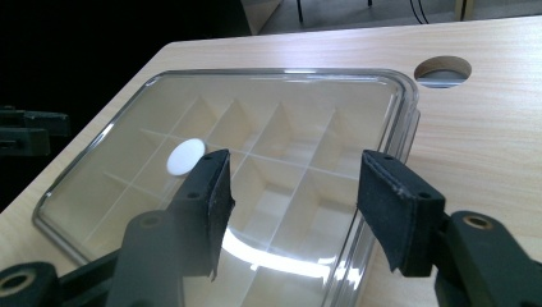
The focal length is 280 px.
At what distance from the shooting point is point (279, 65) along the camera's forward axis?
39.2 centimetres

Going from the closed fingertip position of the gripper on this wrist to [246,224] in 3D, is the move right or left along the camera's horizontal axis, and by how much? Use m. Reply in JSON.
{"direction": "left", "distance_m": 0.031}

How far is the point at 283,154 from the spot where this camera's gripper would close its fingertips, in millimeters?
169

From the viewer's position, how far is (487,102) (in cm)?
23.9

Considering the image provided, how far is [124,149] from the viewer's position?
0.316 metres

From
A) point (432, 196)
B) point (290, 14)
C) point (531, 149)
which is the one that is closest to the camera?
point (432, 196)

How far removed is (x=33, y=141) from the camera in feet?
0.791

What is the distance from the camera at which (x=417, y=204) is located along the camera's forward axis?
0.065m

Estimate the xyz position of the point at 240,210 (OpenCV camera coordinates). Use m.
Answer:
(-0.026, 0.050, 0.242)

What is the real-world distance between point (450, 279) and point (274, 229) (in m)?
0.184

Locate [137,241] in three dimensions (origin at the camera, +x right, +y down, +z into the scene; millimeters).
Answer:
(-29, 19, 60)

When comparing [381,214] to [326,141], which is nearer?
[381,214]

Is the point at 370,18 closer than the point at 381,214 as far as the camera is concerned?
No

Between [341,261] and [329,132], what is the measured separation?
12.2 centimetres

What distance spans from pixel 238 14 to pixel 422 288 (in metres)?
1.312

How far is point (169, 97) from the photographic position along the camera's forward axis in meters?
0.343

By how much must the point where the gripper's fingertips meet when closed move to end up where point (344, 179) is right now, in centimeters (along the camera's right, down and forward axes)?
(4.3, 1.2, 8.2)

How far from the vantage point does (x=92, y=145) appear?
0.297 meters

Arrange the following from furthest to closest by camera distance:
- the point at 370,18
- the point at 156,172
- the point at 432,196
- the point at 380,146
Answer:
1. the point at 370,18
2. the point at 156,172
3. the point at 380,146
4. the point at 432,196

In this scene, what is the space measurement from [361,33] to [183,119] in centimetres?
25.4

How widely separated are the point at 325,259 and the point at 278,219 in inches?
2.08

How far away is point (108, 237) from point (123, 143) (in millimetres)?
106

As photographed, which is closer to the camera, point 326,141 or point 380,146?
point 380,146

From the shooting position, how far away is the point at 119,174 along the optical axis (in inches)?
12.31

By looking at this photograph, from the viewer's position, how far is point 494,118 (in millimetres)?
229

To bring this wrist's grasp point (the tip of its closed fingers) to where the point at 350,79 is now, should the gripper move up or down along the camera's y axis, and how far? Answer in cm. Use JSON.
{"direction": "up", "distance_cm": 6.1}

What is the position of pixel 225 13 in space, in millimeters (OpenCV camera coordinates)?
(-200, -623, 1234)
